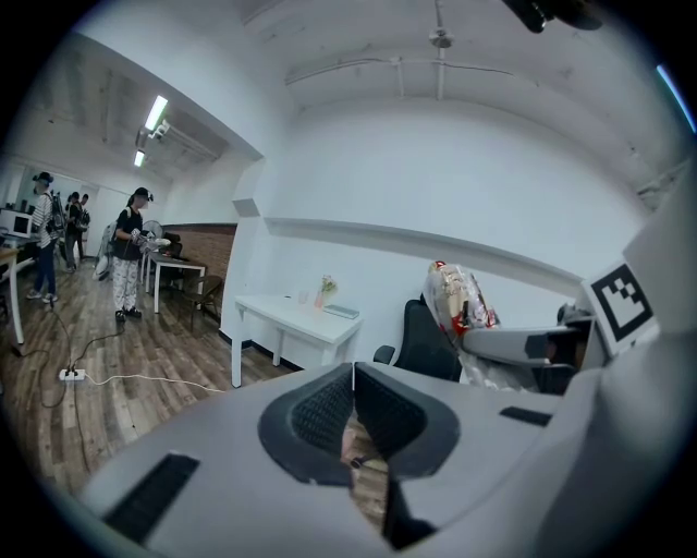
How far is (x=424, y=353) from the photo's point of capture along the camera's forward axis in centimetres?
100.6

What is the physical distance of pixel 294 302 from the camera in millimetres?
1309

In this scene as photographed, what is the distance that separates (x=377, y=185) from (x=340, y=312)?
103.3 cm

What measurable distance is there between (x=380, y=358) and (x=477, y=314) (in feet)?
2.249

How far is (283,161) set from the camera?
1.558 metres

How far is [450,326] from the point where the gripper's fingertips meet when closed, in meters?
0.124

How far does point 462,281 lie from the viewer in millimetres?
175

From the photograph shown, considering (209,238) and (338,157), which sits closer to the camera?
(338,157)

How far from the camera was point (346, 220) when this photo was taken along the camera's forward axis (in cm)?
125.6

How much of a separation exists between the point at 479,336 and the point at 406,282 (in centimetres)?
114.1

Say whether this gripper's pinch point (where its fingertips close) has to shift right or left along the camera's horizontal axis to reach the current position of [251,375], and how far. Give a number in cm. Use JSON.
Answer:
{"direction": "left", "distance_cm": 89.9}

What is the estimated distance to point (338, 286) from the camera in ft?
4.620

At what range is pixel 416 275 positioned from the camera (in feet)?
3.970

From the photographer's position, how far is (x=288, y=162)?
1.533 m

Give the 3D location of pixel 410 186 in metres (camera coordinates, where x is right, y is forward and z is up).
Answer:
(0.464, 1.116, 0.700)

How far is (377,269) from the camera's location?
4.297ft

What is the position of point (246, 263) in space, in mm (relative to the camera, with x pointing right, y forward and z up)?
(-1070, 1553, 161)

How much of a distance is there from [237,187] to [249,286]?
44.59 inches

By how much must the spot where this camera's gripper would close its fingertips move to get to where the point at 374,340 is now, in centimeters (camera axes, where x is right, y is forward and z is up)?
(19.5, 116.8, -45.2)

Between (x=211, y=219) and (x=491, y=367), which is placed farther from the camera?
(x=211, y=219)

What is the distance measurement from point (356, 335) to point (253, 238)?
140.9 cm

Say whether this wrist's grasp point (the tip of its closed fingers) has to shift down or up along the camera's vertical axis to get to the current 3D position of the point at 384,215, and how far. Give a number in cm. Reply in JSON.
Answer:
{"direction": "up", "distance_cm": 52.5}

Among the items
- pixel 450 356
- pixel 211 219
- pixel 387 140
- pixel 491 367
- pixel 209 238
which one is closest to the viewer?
pixel 491 367

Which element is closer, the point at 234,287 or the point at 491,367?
the point at 491,367

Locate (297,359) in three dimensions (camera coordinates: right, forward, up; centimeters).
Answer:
(-50.7, 149.3, -79.9)

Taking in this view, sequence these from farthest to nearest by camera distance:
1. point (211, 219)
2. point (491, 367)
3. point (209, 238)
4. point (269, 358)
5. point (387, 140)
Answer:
1. point (209, 238)
2. point (211, 219)
3. point (269, 358)
4. point (387, 140)
5. point (491, 367)

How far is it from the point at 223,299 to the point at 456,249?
2.421 metres
